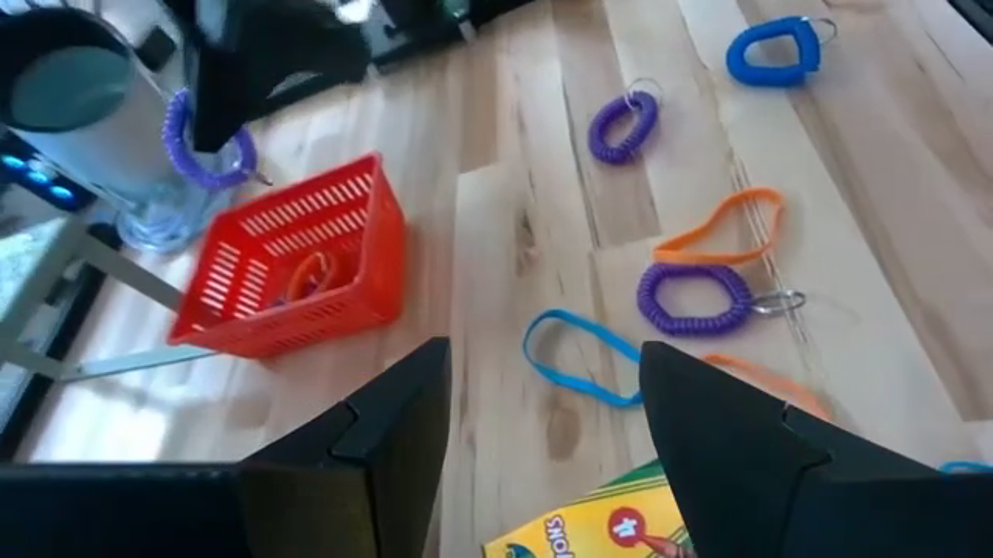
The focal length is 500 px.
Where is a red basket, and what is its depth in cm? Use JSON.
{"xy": [297, 256], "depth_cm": 40.3}
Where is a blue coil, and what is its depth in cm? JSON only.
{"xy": [775, 51], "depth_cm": 31.9}
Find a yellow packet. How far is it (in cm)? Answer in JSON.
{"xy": [598, 529], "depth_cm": 20.5}
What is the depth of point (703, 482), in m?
0.080
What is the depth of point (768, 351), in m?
0.227
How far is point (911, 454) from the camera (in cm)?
18.7
